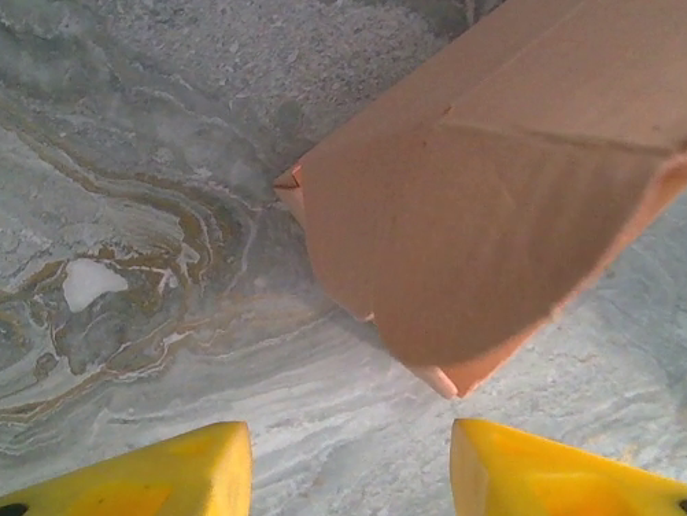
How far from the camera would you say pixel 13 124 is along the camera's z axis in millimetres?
181

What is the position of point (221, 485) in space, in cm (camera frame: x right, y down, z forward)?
(-1.7, 3.1, 7.5)

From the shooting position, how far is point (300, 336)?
8.91 inches

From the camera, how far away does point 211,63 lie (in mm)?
200

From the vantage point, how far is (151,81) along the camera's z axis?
0.194m

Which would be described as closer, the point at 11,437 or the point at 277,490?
the point at 11,437

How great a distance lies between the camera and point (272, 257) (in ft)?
0.714

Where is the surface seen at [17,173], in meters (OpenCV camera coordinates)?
(-0.113, -0.029, 0.183)

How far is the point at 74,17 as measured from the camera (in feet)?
0.599

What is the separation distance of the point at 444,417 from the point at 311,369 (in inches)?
2.85

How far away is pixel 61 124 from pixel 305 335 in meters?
0.122

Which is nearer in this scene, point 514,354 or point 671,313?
point 514,354

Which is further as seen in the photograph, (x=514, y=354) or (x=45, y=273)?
(x=514, y=354)

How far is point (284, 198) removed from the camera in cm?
20.8

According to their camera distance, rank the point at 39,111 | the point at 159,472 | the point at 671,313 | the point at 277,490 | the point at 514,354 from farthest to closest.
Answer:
the point at 671,313
the point at 514,354
the point at 277,490
the point at 39,111
the point at 159,472

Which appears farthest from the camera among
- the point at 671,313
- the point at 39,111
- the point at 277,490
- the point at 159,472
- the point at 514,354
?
the point at 671,313

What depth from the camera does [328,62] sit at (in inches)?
8.43

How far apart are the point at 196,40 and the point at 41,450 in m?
0.162

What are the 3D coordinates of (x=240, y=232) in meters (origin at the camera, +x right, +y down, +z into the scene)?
(-0.041, -0.010, 0.212)

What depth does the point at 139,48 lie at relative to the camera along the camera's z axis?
0.191m

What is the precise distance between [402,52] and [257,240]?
0.099 m

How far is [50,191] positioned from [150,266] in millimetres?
43
